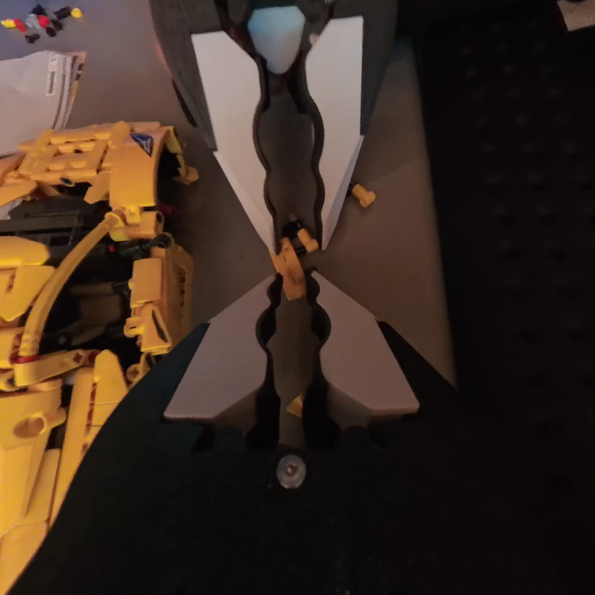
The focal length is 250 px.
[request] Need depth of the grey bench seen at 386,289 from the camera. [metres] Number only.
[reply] 0.157
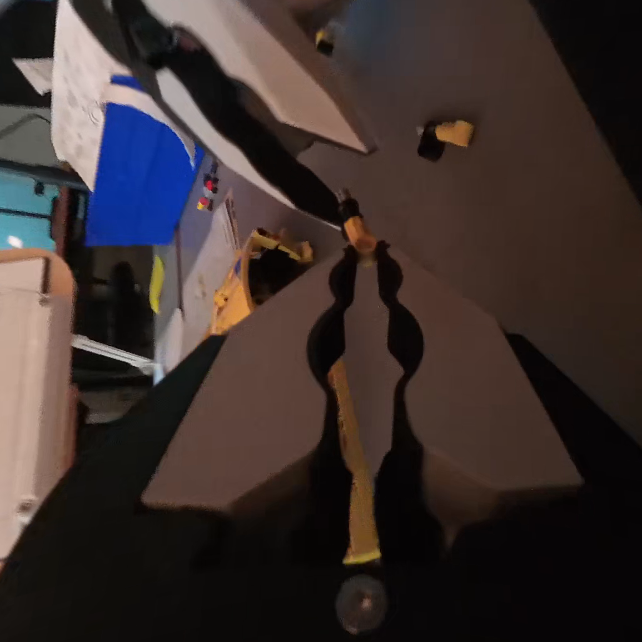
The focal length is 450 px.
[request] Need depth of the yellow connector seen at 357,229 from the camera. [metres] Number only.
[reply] 0.138
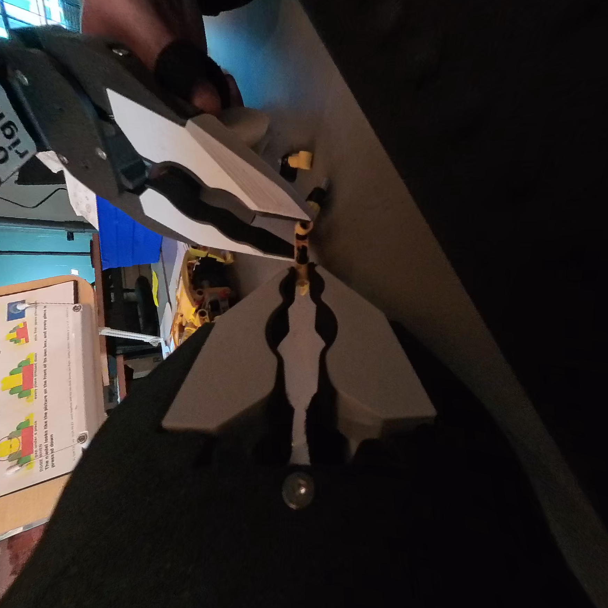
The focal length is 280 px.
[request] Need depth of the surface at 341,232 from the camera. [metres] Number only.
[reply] 0.139
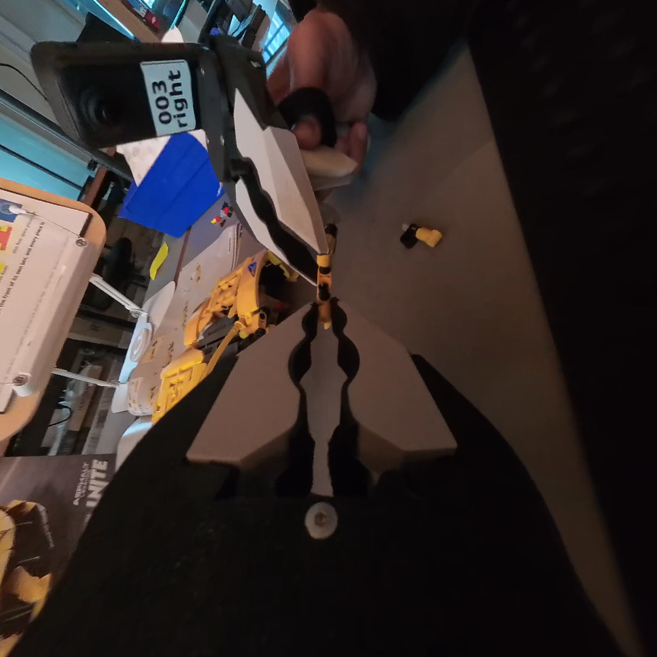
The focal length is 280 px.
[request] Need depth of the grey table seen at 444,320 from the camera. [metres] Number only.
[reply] 0.157
